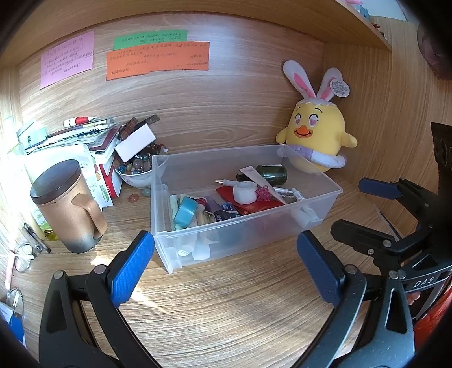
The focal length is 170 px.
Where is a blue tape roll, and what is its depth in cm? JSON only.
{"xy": [186, 212], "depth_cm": 20.5}
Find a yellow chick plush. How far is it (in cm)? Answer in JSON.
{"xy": [316, 133], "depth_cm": 31.6}
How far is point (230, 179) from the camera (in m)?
0.33
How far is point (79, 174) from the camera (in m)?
0.16
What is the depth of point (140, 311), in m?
0.14
